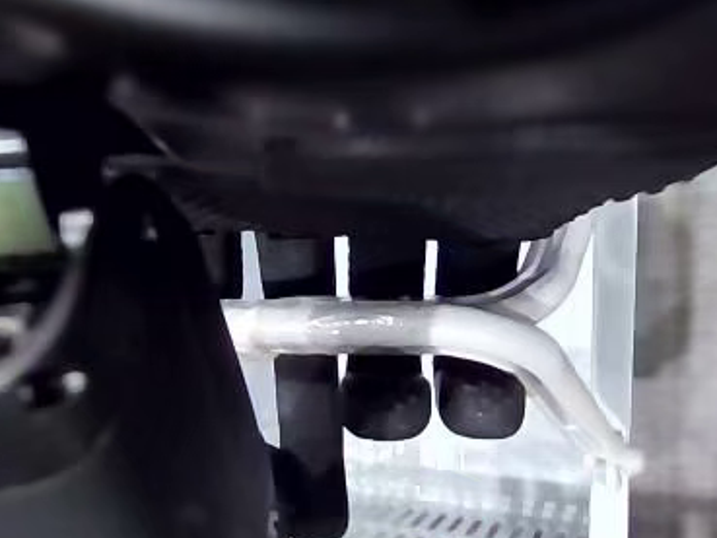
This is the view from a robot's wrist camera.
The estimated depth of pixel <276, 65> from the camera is 4.7 centimetres.
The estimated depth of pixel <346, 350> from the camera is 9.6 centimetres.
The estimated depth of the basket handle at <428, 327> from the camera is 9.3 centimetres.
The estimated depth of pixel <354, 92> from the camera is 4.9 centimetres.
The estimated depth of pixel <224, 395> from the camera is 6.2 centimetres.
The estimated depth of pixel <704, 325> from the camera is 52.0 centimetres.
